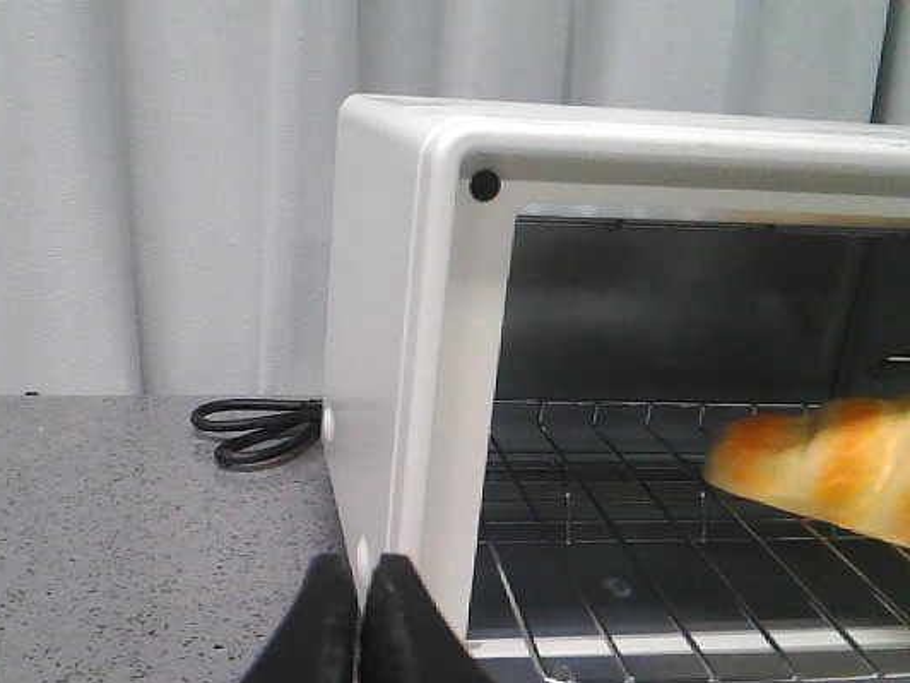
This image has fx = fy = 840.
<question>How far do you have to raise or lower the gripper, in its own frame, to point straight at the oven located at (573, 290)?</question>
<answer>Go 2.0 inches down.</answer>
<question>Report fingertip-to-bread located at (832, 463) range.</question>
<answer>Distance is 9.3 inches.</answer>
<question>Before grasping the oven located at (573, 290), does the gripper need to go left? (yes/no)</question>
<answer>No</answer>
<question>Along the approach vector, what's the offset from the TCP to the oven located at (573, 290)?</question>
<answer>The oven located at (573, 290): 14.4 inches.</answer>
